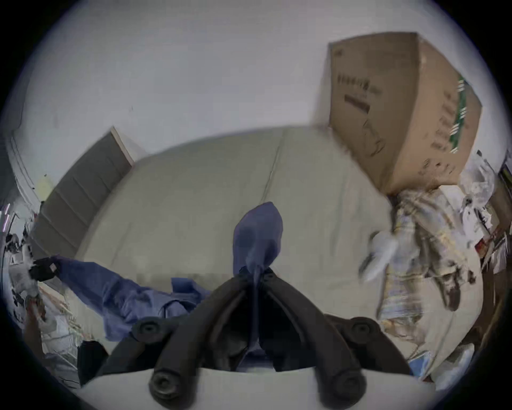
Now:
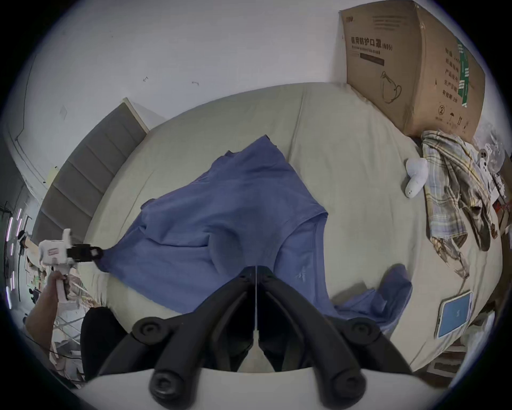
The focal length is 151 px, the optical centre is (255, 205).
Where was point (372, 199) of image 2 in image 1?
[321, 289]
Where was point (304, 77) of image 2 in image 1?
[287, 121]
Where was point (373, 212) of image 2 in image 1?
[318, 302]
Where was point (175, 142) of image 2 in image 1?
[153, 190]
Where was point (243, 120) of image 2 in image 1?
[216, 179]
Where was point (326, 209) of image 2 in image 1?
hidden
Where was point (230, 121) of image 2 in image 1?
[203, 177]
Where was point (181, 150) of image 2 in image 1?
[157, 203]
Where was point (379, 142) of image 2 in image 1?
[347, 214]
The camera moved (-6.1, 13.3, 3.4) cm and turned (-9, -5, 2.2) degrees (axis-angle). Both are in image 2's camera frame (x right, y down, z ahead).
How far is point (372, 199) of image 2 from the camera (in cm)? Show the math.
In image 1: (321, 289)
Lens distortion: too large to triangulate
Estimated depth ≈ 23.1 cm
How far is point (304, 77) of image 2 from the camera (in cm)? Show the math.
In image 1: (287, 121)
Lens distortion: too large to triangulate
Estimated depth ≈ 64.9 cm
